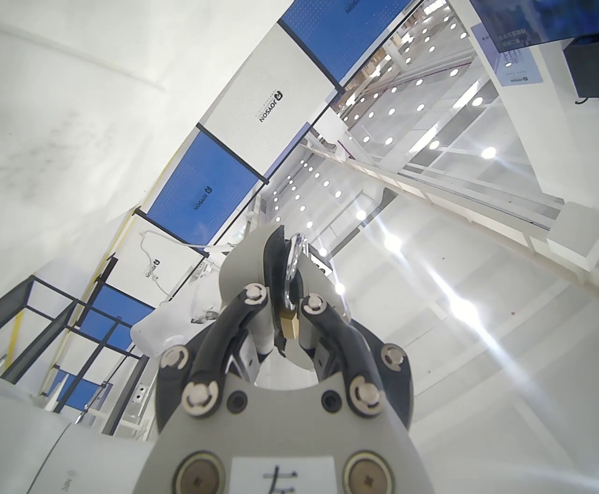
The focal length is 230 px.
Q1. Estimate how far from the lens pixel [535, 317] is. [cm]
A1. Close to 407.5 cm.

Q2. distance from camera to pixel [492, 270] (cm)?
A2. About 516.0 cm from the camera.

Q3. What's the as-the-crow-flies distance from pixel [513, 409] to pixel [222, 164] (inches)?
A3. 264.9 in or so.

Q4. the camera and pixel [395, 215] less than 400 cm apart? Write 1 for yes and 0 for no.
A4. 0

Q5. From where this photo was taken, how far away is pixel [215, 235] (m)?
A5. About 3.319 m.

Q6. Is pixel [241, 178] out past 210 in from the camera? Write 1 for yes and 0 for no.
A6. 0

